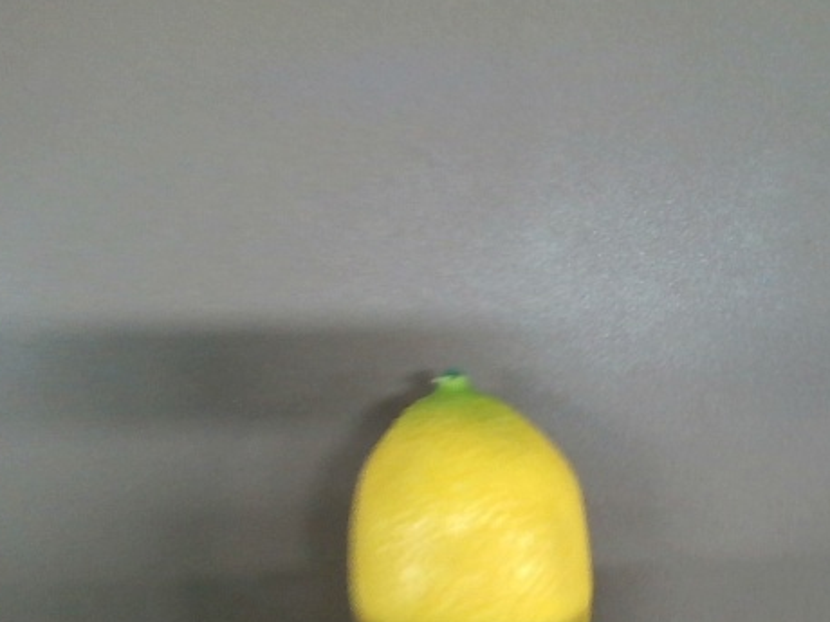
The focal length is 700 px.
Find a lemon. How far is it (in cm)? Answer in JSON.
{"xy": [470, 574], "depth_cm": 14.8}
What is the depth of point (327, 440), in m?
0.199
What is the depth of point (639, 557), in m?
0.209
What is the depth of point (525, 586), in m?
0.151
